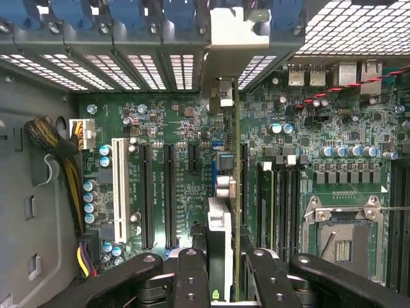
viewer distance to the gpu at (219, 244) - 12.5 centimeters.
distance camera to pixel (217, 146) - 21.7 centimeters.
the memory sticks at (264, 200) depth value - 21.7 centimeters.
